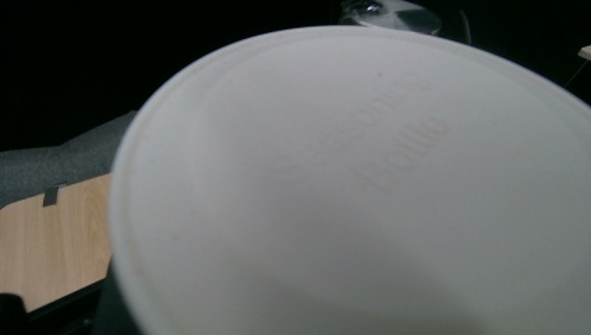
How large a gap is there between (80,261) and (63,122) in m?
1.31

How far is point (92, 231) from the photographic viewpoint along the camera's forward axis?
448 mm

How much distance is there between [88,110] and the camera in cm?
145.4

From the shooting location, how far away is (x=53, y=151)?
1.37 metres

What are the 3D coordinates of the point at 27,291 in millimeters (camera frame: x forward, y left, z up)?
(379, 337, -156)

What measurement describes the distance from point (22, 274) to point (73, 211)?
0.10 meters

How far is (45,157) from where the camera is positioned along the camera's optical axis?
134.1cm

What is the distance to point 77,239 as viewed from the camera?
436 millimetres

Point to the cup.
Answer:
(363, 194)

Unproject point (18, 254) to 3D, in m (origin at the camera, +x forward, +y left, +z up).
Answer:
(0.409, 0.375, -0.119)

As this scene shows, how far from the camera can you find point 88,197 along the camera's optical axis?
487mm

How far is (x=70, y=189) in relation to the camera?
494mm

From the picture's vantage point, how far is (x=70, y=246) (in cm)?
42.7
